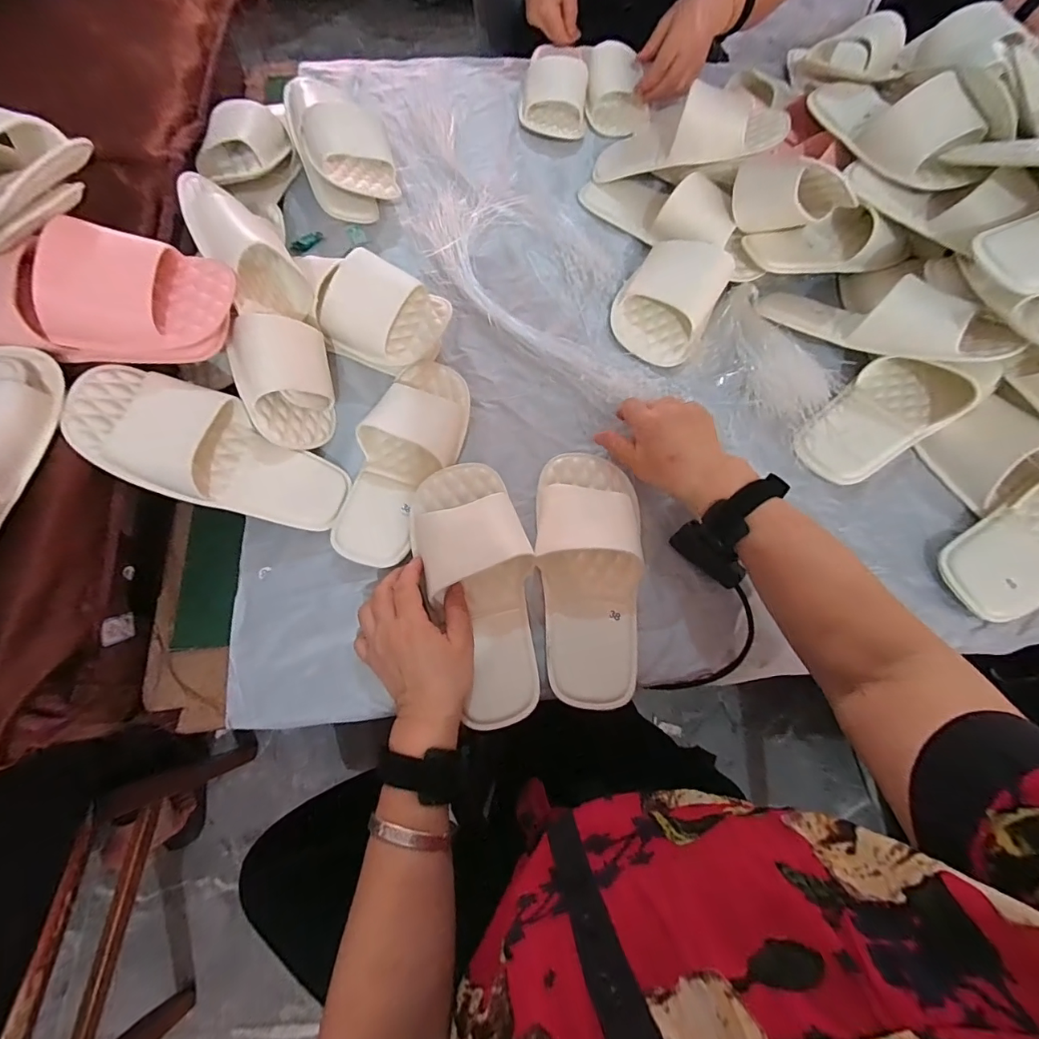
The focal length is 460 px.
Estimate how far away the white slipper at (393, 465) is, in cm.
45.9
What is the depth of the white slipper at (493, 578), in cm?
40.7
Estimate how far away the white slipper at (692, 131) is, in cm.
56.9
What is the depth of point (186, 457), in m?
0.380
